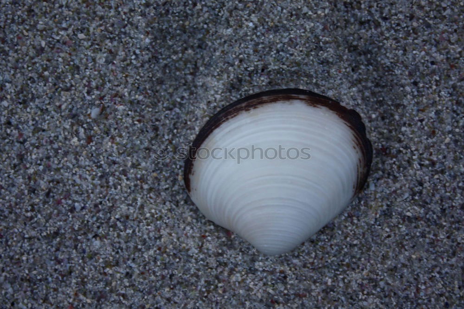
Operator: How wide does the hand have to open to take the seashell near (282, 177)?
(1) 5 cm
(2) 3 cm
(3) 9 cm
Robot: 1
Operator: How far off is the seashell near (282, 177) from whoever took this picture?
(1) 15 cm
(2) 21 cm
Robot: 1
